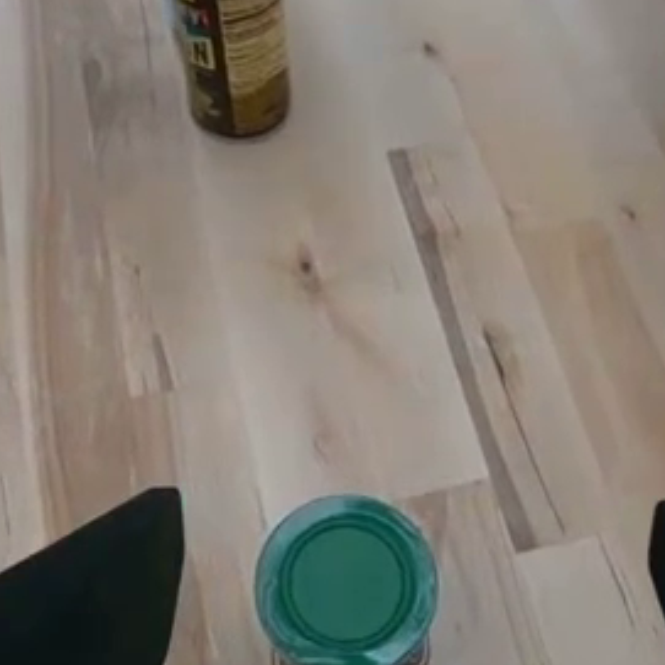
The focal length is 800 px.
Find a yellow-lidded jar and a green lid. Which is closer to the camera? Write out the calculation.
Yellow-lidded jar: pixel (241, 52), depth ≈ 32.7 cm
Green lid: pixel (347, 570), depth ≈ 19.6 cm
Compare the depths: 19.6 < 32.7
Closer to the camera: green lid
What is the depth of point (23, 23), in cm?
40.6
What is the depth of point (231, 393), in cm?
32.9
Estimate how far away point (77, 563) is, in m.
0.081
